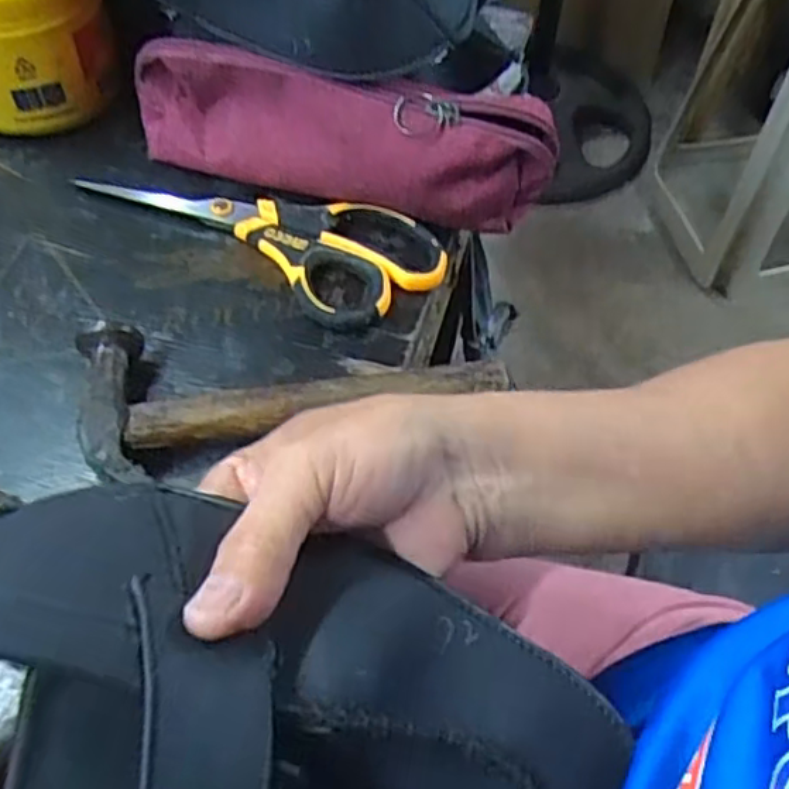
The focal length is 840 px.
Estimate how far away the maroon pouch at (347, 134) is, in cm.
45.8
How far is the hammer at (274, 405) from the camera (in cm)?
38.7
